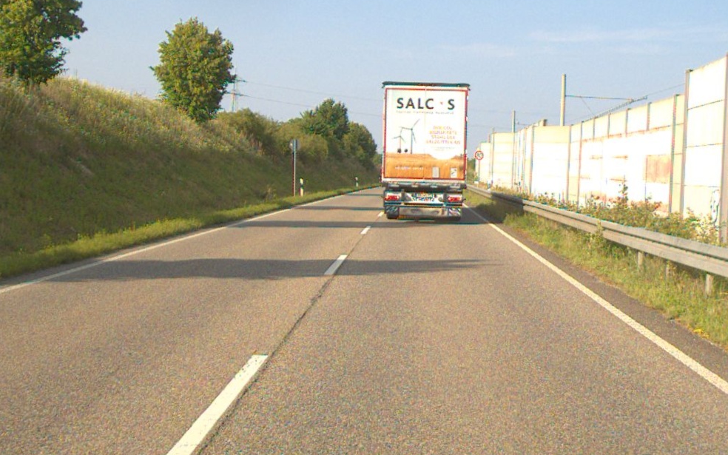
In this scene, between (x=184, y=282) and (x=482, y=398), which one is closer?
(x=482, y=398)

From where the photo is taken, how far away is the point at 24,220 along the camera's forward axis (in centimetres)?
2594

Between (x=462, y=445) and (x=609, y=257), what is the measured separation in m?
13.4

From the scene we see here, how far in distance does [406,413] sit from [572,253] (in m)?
15.0

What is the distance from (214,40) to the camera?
7296cm

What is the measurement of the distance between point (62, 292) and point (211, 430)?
7593mm

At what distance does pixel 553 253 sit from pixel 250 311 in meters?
11.6

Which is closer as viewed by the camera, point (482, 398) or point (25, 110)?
point (482, 398)

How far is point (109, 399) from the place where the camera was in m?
7.82

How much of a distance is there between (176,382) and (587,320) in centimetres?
557

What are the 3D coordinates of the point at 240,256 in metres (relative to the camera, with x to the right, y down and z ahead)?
(-2.09, 0.46, 20.67)

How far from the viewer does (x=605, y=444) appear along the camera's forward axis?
6769 millimetres

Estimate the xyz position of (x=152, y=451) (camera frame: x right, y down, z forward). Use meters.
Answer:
(-1.10, 1.11, 6.39)

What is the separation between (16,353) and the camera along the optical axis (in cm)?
960

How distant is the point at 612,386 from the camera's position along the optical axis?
869 cm

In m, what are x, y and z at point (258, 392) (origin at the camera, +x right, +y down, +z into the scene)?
(-0.71, 1.06, 8.23)

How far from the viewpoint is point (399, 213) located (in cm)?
3497

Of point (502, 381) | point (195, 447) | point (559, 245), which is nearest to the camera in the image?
point (195, 447)

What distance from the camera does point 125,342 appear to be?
1026 cm

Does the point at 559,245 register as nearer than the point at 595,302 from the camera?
No

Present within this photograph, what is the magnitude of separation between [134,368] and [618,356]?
402cm

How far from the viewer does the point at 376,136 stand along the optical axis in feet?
114

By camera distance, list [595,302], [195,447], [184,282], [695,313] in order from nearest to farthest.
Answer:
[195,447] → [695,313] → [595,302] → [184,282]
